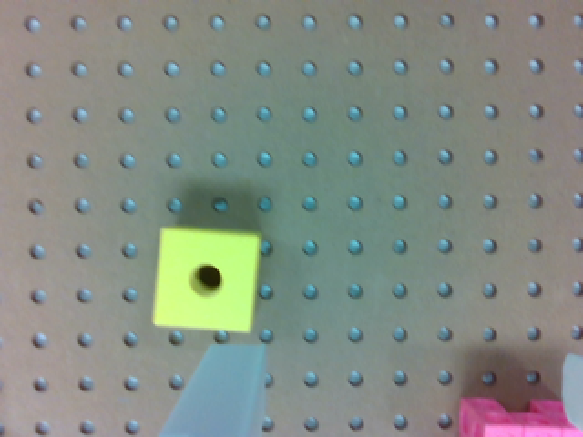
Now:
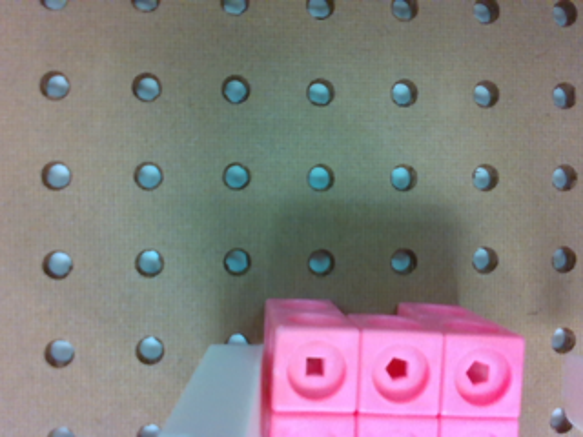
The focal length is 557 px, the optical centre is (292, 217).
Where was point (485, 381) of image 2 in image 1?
out of view
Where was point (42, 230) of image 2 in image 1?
[349, 363]
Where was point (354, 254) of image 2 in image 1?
[506, 373]
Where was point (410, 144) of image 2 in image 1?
[536, 316]
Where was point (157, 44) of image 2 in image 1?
[404, 269]
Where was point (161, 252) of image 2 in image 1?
[406, 373]
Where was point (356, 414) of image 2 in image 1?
out of view
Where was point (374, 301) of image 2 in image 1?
[517, 398]
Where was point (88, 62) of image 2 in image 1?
[370, 279]
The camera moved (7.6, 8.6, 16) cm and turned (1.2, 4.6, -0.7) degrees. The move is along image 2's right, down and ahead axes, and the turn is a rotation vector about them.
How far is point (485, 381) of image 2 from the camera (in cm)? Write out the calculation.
In image 1: out of view, so can't triangulate
Estimated depth ≈ 13.4 cm
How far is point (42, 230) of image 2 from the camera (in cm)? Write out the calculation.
In image 1: (349, 363)
Lens distortion: small
With the camera's turn undone = (349, 363) rotated by (-1.2, -4.6, 0.7) degrees = (302, 375)
Shift in x = 302 − 42 = 260 px
Pixels from centre = 302 − 292 = 10 px
Depth = (focal length × move right − pixels from centre × move ahead) / shift = (557 × 7.6 − 10 × 16) / 260 = (4233.2 − 160) / 260 = 4073.2 / 260 = 15.7 cm
